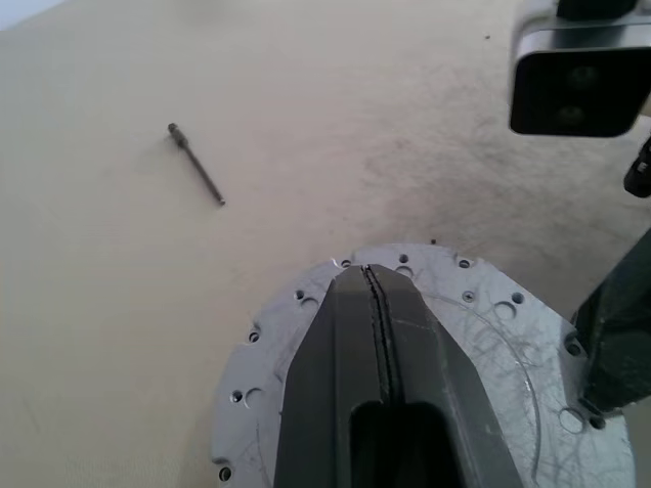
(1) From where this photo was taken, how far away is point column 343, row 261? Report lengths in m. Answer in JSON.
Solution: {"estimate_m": 0.119}
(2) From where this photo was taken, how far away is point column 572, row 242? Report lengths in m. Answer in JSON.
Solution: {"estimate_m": 0.143}
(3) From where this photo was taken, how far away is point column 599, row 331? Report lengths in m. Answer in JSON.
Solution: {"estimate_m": 0.082}
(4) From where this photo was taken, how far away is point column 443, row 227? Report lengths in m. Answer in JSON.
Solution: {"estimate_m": 0.158}
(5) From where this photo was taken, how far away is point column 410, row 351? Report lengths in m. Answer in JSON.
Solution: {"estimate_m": 0.064}
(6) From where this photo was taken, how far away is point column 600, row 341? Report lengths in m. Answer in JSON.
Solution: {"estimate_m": 0.081}
